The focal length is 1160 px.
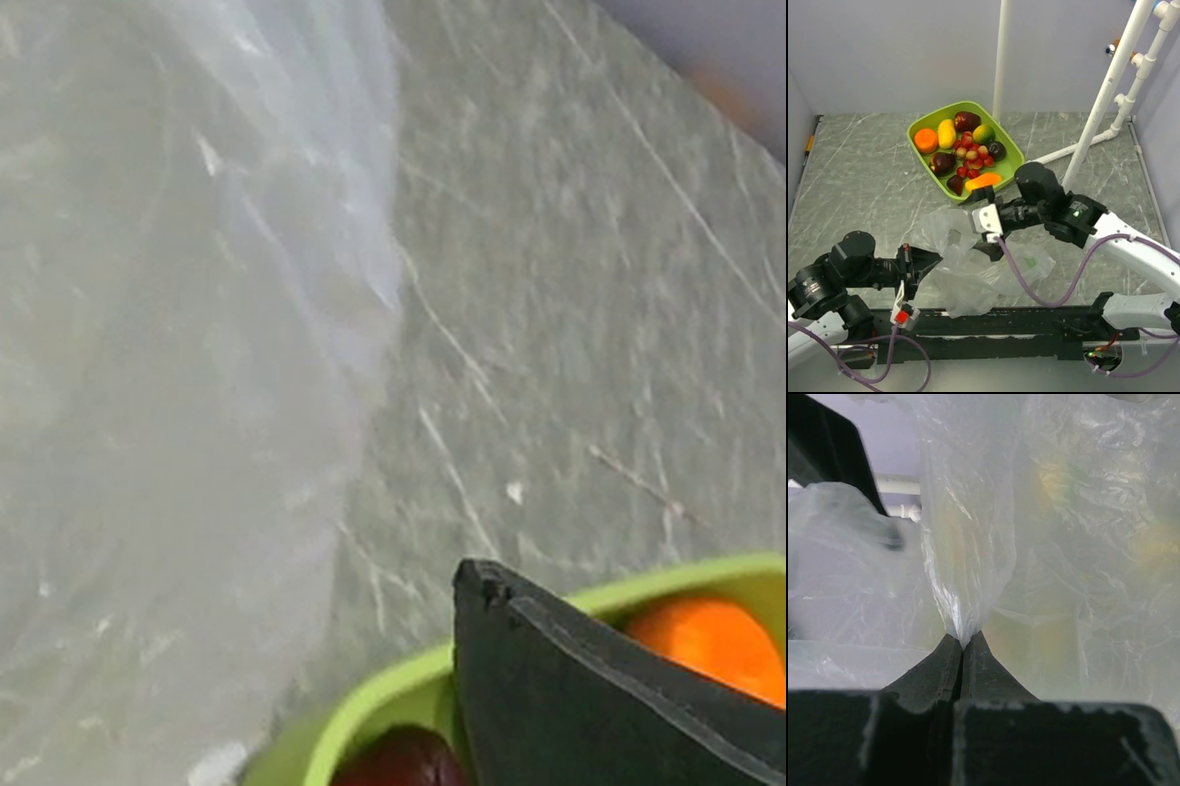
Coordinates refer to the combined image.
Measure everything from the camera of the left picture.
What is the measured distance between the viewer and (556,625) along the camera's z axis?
0.395 ft

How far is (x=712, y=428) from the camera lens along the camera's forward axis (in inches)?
28.25

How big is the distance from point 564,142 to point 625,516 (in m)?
0.212

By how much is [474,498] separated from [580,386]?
0.353ft

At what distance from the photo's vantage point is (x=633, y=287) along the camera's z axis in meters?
0.698

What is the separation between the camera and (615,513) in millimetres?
639

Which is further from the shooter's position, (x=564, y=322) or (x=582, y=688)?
(x=564, y=322)

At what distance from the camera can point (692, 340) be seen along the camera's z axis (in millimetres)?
724

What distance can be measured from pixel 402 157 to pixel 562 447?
16.9cm

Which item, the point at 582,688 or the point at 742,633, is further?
the point at 742,633

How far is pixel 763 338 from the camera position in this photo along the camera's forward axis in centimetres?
77.6

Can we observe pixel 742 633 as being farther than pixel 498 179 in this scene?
No

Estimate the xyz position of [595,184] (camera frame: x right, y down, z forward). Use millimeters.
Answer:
(110, -118, 698)

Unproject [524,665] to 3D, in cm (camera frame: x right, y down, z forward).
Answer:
(1.3, 2.9, 12.5)

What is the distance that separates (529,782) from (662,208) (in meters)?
0.648

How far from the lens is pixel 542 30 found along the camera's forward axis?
69.9 centimetres

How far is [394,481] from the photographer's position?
1.762 ft
